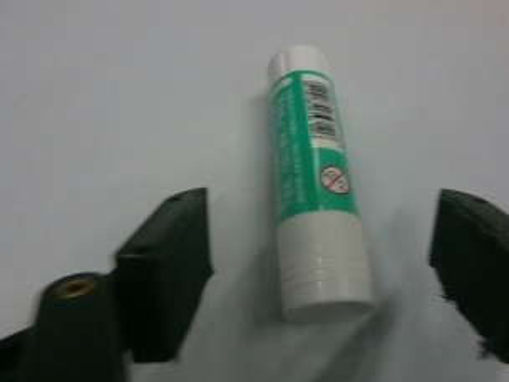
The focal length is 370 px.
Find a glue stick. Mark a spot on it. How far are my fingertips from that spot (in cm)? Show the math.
Where the fingertips would meet: pixel (318, 225), depth ≈ 11.4 cm
Glue stick: pixel (325, 277), depth ≈ 9.4 cm
Forward = object depth − fingertip depth = 9.4 − 11.4 = -2.0 cm
Right of the fingertips ≈ 0.0 cm
Down from the fingertips ≈ 1.2 cm
Distance = √(forward² + right² + down²) = √((-2.0)² + 0.0² + 1.2²) = 2.3 cm
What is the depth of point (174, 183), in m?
0.134
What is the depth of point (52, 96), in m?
0.154
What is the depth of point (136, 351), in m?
0.071
